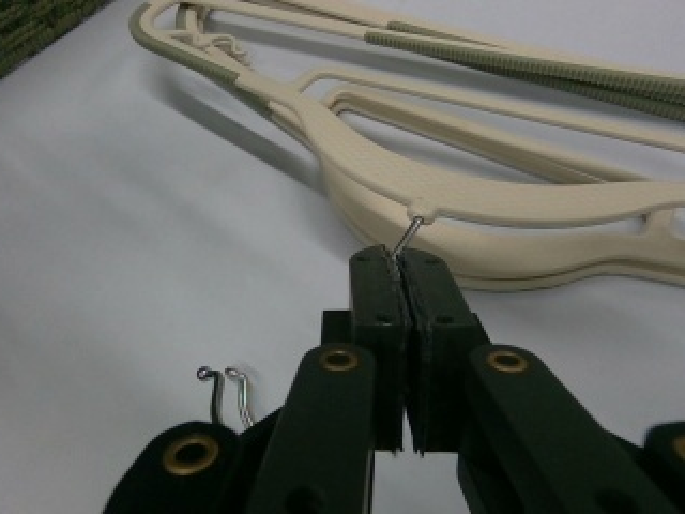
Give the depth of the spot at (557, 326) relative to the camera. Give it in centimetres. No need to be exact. 16 cm
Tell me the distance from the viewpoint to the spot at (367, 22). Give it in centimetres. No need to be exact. 26 cm
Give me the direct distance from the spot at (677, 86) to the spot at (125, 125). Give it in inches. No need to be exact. 10 in
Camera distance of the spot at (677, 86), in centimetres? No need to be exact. 19 cm
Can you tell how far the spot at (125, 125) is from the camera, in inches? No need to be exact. 10 in
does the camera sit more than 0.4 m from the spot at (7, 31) no
